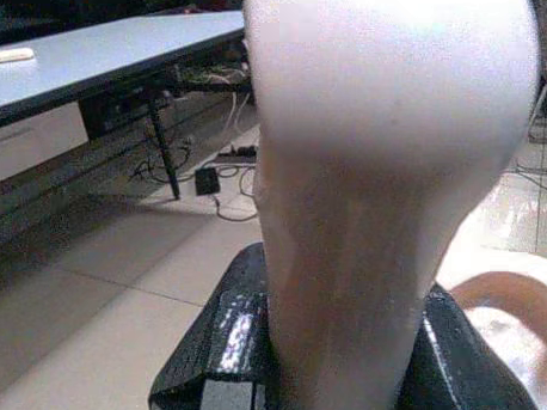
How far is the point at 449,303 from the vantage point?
0.074 metres

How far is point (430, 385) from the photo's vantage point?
0.063 meters

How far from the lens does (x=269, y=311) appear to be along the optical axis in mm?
64

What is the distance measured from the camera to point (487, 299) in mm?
578

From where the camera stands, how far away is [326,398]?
2.50 inches

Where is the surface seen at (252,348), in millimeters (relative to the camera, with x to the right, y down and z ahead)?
(-3, 19, 63)

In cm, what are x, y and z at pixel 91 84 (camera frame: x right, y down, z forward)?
(-29.5, -19.4, 80.7)

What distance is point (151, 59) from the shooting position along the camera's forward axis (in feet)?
2.996

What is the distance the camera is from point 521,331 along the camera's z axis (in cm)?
56.8

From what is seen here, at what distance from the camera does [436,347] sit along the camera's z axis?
0.216 feet

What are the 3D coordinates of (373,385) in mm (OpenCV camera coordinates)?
(13, 24, 63)

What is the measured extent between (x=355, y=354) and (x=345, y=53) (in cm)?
3.6

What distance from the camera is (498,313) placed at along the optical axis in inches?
22.77
